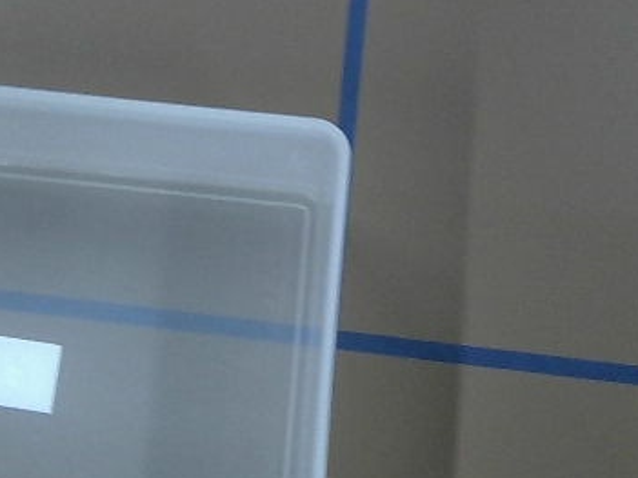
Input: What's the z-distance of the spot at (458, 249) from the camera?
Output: 44.6 cm.
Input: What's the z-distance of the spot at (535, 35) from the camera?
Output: 46.5 cm.
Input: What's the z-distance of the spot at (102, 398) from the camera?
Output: 42.8 cm.
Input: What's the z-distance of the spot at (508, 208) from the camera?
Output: 45.0 cm.
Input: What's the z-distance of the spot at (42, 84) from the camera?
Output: 45.3 cm.
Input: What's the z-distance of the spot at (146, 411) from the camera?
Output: 42.8 cm.
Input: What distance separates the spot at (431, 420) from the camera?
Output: 43.1 cm.
